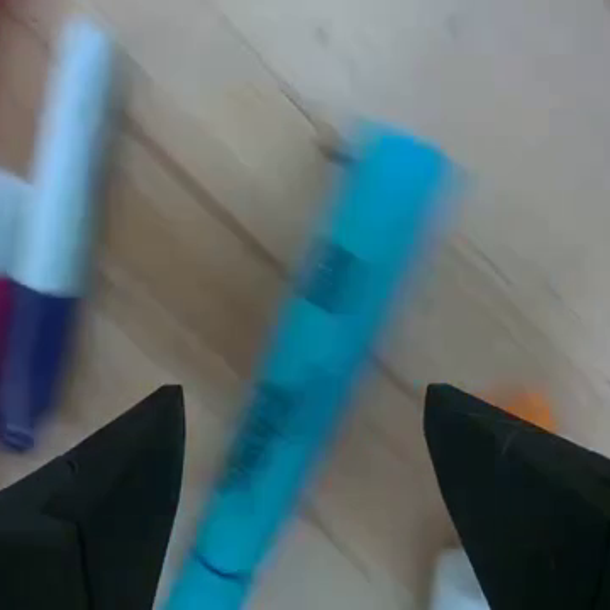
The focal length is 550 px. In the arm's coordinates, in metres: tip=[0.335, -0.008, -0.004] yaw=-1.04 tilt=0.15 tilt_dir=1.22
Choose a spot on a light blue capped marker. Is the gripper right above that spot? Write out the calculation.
Light blue capped marker: at (321, 339)
Spot straight below the gripper: (305, 400)
Gap right in the image ≈ 0.002 m
Gap up in the image ≈ 0.014 m
Image right, in the arm's axes = (cos(yaw), sin(yaw)) = (cos(-1.04), sin(-1.04)) = (0.506, -0.862)
Image up, in the arm's axes = (-sin(yaw), cos(yaw)) = (0.862, 0.506)
Move = gap right × image right + gap up × image up = 0.002 × (0.506, -0.862) + 0.014 × (0.862, 0.506) = (0.013, 0.005) m
New position = tip + move = (0.335, -0.008) + (0.013, 0.005) = (0.348, -0.003) m
Distance to move = √(0.013² + 0.005²) = 0.014 m
Lined up (within 0.02 m)? 0.014 < 0.02, so yes
